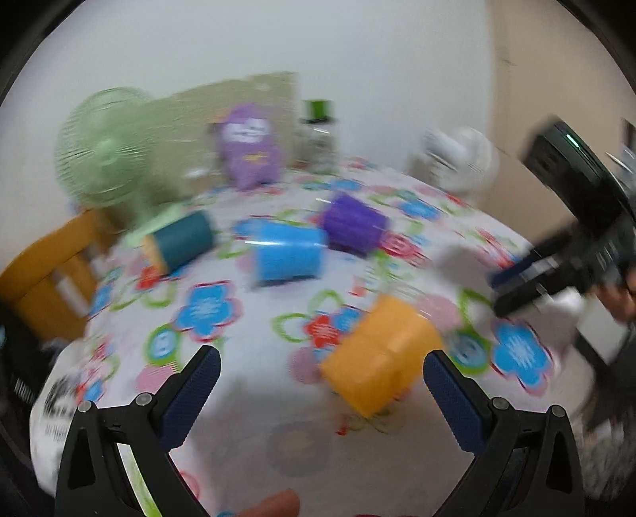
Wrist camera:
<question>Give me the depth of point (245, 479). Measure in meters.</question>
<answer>around 0.129 m</answer>
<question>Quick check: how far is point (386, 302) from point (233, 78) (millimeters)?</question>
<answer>around 628 mm</answer>
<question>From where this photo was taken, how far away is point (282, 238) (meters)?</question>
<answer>around 0.249 m</answer>
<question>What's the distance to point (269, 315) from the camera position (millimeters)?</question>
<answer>around 249 mm</answer>
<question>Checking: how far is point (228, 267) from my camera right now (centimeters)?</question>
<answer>around 31.8 cm</answer>
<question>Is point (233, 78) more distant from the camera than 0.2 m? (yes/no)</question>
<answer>yes</answer>
